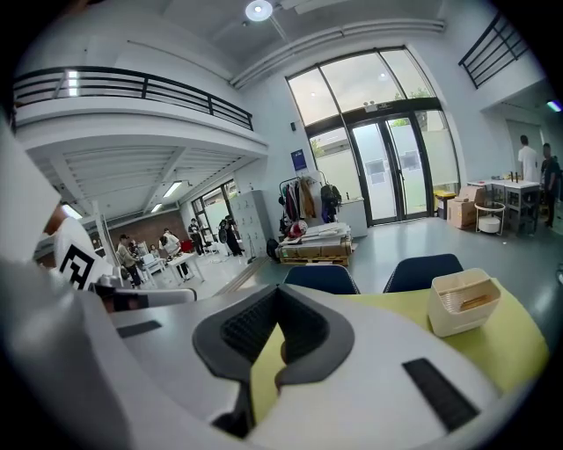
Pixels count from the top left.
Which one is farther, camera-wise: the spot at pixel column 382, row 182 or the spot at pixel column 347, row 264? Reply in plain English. Between the spot at pixel column 382, row 182 and the spot at pixel column 347, row 264, the one lying at greater depth is the spot at pixel column 382, row 182.
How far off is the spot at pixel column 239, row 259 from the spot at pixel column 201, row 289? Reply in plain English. The estimated distance from the spot at pixel column 239, row 259 to the spot at pixel column 201, row 289 is 4.8 feet.
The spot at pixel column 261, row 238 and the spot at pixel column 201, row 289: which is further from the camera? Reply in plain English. For the spot at pixel column 261, row 238 versus the spot at pixel column 201, row 289, the deeper object is the spot at pixel column 261, row 238.
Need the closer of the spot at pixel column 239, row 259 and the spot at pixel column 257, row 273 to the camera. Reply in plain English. Weighing the spot at pixel column 239, row 259 against the spot at pixel column 257, row 273 for camera distance, the nearer is the spot at pixel column 257, row 273.
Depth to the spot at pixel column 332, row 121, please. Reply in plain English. The spot at pixel column 332, row 121 sits 8.5 feet from the camera.
